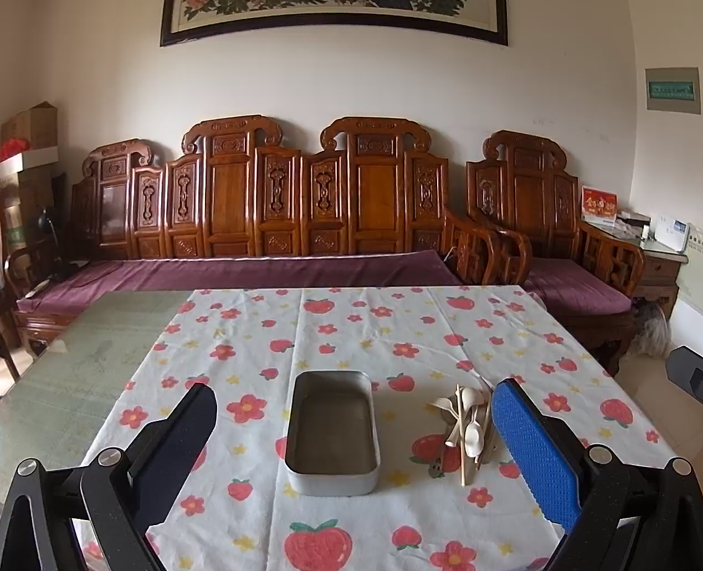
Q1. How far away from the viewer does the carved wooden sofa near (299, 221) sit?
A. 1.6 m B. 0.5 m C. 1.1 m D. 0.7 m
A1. A. 1.6 m

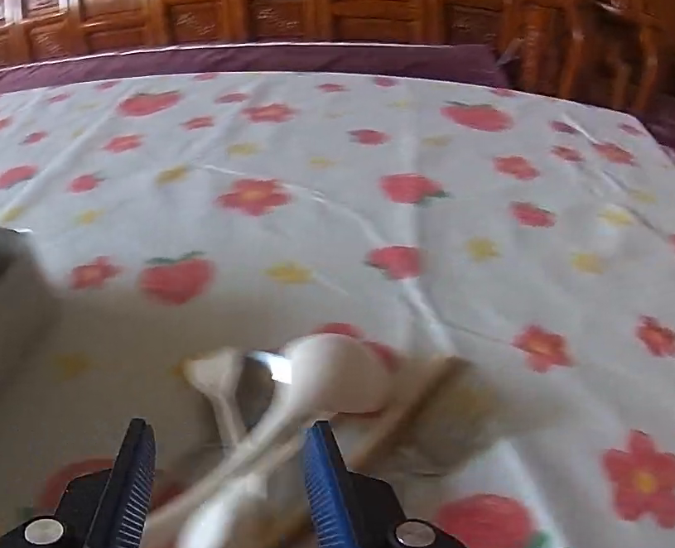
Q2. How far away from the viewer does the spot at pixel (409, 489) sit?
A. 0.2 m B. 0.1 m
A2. A. 0.2 m

